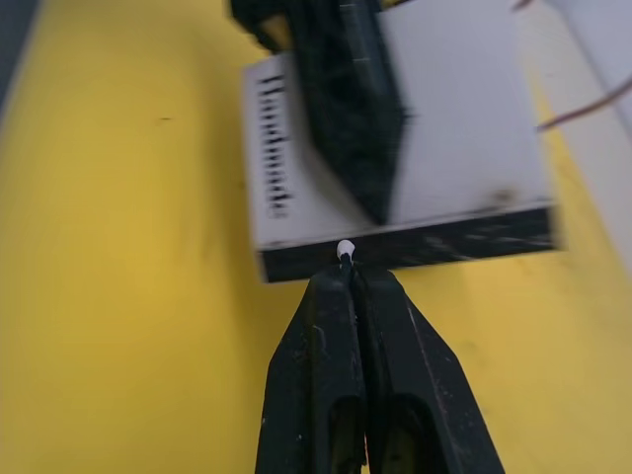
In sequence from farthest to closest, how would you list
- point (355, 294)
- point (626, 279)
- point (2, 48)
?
point (626, 279) → point (2, 48) → point (355, 294)

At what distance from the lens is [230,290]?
0.184 meters

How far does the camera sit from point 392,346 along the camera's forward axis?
0.065 metres

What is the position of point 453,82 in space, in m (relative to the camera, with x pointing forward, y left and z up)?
(0.102, -0.036, 0.040)

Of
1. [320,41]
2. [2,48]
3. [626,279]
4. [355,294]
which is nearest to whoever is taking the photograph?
[355,294]

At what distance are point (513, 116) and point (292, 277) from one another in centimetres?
7.6

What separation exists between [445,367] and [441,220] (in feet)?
0.151

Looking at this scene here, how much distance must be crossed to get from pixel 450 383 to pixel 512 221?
5.0 cm

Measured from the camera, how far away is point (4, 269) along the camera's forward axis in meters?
0.147

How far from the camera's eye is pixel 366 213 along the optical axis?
10.7 cm

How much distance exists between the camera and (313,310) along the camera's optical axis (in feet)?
0.238

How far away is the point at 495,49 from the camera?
3.93 inches

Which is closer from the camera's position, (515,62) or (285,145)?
(515,62)

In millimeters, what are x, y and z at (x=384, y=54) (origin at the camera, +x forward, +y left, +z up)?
(105, -19, 49)

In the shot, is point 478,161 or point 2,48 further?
point 2,48

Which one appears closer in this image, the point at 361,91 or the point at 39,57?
the point at 361,91

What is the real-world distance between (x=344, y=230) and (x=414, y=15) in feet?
0.209

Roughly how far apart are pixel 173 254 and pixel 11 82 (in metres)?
0.113

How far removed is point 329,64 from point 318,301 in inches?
2.69

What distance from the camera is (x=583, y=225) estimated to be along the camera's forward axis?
0.388m

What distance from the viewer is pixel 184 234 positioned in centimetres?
18.5

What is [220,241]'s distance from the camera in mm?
192

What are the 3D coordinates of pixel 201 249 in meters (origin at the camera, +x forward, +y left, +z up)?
(0.186, 0.056, -0.007)
